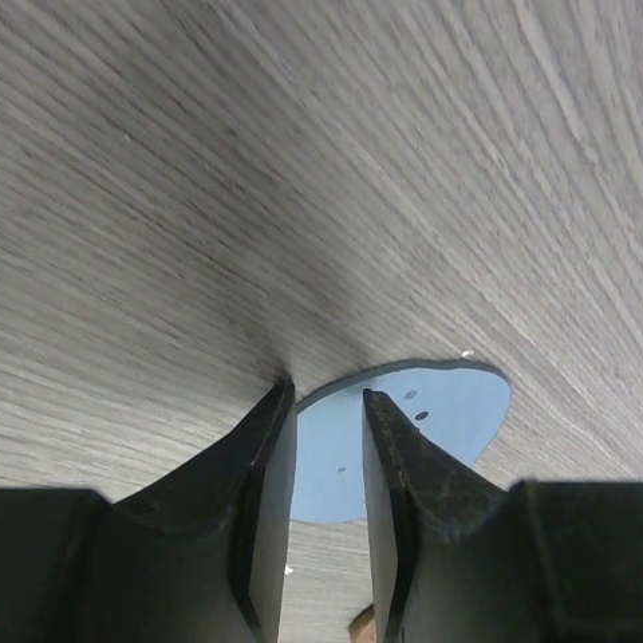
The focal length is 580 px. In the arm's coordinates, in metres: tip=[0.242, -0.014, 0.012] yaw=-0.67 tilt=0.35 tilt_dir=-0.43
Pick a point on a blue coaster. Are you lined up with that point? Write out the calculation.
Blue coaster: at (452, 394)
Where the gripper would land: (320, 386)
Gap right in the image ≈ 0.041 m
Gap up in the image ≈ -0.021 m
Image right, in the arm's axes = (cos(yaw), sin(yaw)) = (cos(-0.67), sin(-0.67)) = (0.784, -0.621)
Image up, in the arm's axes = (-sin(yaw), cos(yaw)) = (0.621, 0.784)
Move = gap right * image right + gap up * image up = 0.041 * (0.784, -0.621) + (-0.021) * (0.621, 0.784) = (0.019, -0.042) m
Target = tip + move = (0.242, -0.014) + (0.019, -0.042) = (0.261, -0.056) m
Length of the move = sqrt(0.019^2 + (-0.042)^2) = 0.046 m
Lined up (within 0.02 m)? 0.046 >= 0.02, so no
